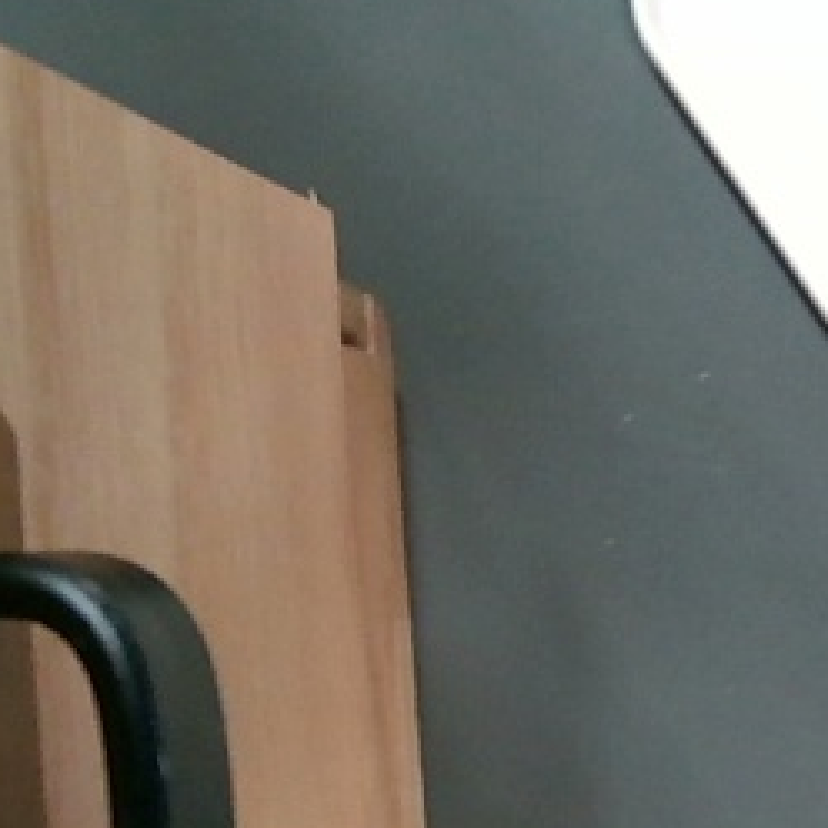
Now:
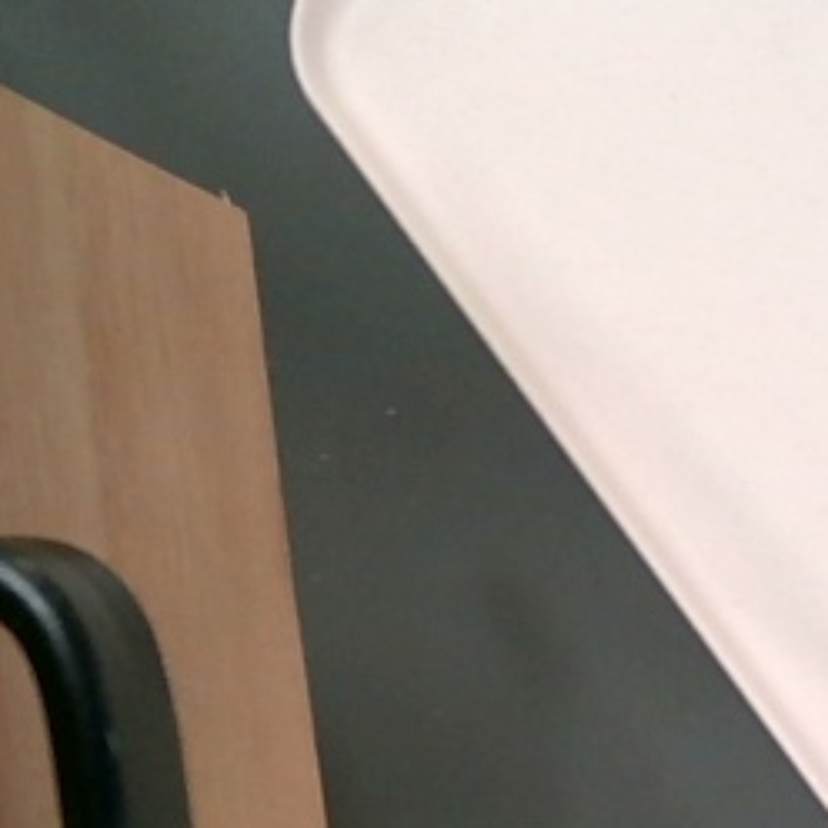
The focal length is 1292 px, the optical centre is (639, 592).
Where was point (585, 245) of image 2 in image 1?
out of view
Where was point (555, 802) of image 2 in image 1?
out of view
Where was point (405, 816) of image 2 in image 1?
[689, 792]
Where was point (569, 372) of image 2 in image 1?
out of view
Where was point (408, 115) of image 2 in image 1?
[749, 67]
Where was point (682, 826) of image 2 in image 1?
out of view
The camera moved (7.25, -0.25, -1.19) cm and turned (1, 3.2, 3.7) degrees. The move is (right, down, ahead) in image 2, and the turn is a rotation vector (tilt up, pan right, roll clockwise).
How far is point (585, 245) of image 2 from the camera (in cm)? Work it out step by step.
Same point in image 1: out of view, so can't triangulate
Depth by eye ≈ 38.5 cm
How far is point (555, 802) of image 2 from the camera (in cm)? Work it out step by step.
Same point in image 1: out of view, so can't triangulate
Depth by eye ≈ 40.1 cm
